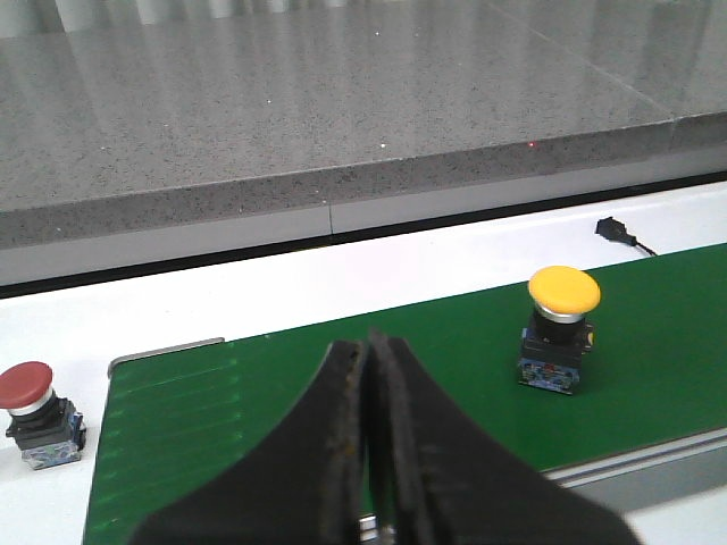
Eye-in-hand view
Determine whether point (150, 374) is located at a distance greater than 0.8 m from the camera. no
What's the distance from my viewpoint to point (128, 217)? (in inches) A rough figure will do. 21 in
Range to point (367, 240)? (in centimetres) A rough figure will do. 62 cm
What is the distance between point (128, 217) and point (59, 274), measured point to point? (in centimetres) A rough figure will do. 11 cm
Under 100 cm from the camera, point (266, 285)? yes
